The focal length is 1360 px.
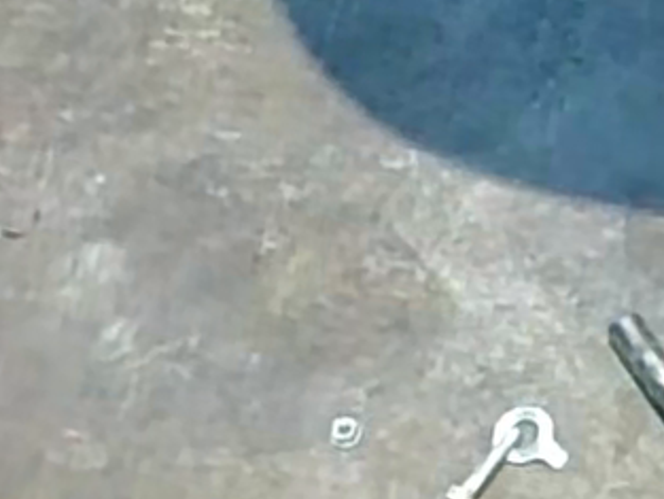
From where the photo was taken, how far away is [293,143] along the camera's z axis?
651 millimetres

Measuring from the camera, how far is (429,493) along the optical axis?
0.53 meters

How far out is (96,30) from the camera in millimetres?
718

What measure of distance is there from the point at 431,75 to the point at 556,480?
0.23m

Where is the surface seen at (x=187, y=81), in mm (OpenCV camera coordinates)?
(-69, -82, 688)

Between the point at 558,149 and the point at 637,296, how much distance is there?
0.09 meters

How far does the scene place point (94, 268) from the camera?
2.071 ft

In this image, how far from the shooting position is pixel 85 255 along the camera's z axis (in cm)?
63.6

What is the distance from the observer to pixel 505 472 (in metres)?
0.52

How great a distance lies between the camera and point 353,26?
69.0 centimetres

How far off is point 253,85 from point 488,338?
0.638 ft

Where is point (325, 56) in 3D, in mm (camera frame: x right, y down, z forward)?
(-2, -96, 682)

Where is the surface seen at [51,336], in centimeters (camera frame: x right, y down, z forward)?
(-11.8, 3.7, 61.3)

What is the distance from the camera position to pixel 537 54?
25.80 inches

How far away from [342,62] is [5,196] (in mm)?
169

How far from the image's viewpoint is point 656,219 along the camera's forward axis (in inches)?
22.81

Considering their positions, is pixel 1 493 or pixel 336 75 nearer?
pixel 1 493

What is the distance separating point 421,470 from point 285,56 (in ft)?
0.81

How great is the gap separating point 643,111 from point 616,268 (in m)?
0.09
